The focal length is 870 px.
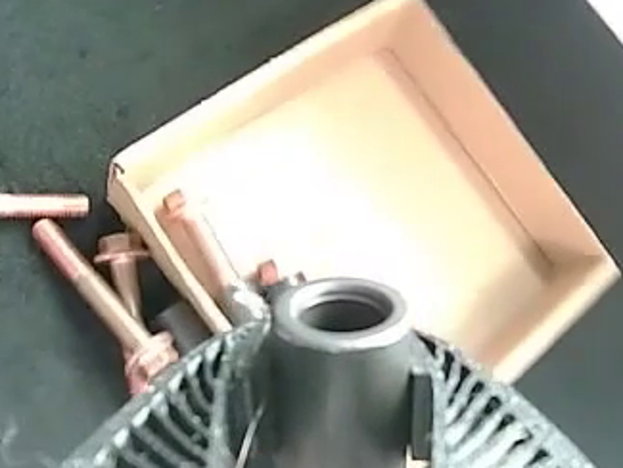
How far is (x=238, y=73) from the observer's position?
15.95 inches

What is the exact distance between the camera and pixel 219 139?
1.234ft

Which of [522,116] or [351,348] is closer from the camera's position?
[351,348]

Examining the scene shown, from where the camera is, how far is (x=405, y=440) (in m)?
0.13

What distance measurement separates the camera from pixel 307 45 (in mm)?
362

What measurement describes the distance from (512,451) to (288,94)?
0.978 ft

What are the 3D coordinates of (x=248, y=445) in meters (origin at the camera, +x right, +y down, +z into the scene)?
(-0.009, 0.029, 0.120)

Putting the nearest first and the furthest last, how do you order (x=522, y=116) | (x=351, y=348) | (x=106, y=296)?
(x=351, y=348) < (x=106, y=296) < (x=522, y=116)

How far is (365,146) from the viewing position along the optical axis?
1.326ft

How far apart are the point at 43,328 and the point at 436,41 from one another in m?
0.21

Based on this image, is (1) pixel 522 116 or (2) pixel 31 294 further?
(1) pixel 522 116

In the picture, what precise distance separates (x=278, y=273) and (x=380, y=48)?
12.5 centimetres

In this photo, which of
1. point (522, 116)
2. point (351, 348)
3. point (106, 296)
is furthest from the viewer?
point (522, 116)

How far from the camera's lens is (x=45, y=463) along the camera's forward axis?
13.04 inches

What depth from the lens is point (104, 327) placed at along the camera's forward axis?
13.80 inches

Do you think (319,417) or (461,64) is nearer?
(319,417)

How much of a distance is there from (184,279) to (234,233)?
1.71 inches

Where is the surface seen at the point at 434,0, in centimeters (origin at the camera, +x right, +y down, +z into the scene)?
(6.5, -12.4, 45.8)

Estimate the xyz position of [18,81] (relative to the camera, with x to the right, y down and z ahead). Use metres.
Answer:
(-0.122, -0.063, 0.369)

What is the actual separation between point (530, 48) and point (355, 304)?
376 mm

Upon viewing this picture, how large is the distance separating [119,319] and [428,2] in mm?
236

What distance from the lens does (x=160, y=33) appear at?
39.8 centimetres

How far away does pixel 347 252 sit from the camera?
1.265 ft
